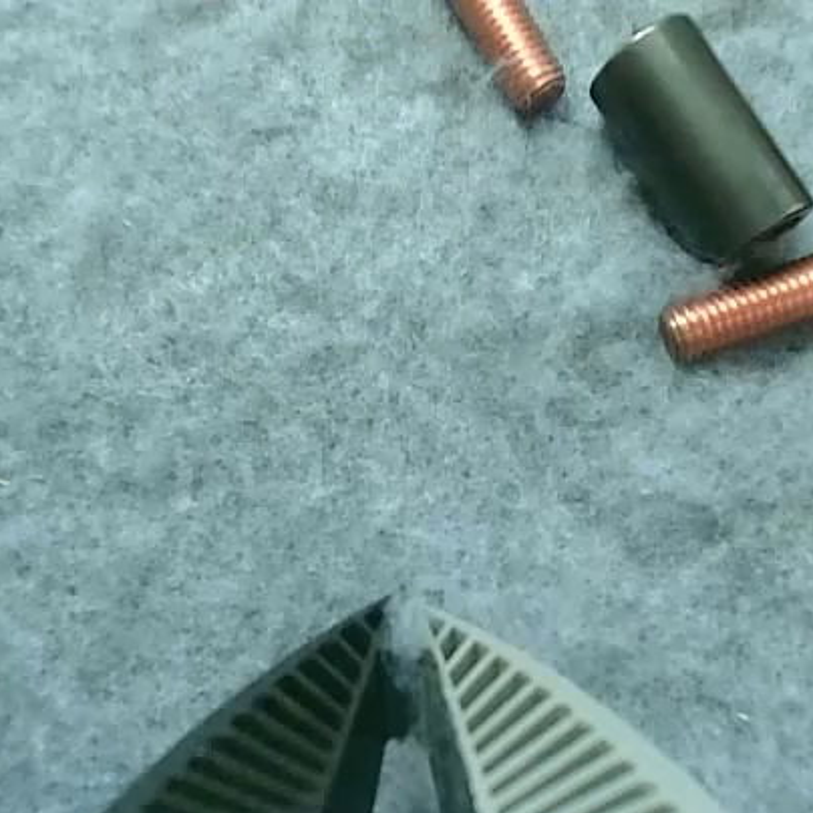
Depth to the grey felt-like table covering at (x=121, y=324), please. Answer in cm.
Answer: 14.3 cm.
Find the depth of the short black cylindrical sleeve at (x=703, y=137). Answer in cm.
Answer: 12.7 cm.
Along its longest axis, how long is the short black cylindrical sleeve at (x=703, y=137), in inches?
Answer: 1.4 in.
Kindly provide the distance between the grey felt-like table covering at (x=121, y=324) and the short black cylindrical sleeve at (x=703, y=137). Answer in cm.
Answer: 9.1 cm.
